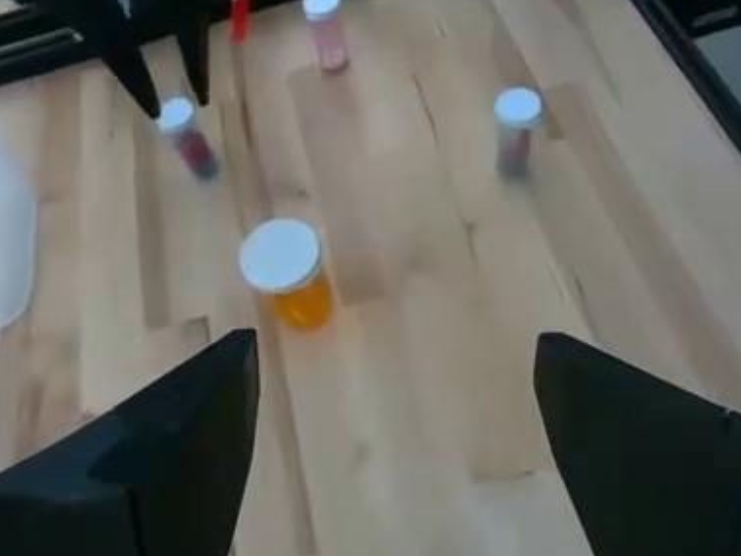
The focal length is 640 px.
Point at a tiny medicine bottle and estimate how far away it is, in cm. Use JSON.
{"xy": [177, 120], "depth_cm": 42.1}
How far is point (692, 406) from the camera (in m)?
0.077
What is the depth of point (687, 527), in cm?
6.7
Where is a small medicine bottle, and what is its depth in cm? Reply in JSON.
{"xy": [283, 271], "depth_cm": 34.3}
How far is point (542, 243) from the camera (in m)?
0.398
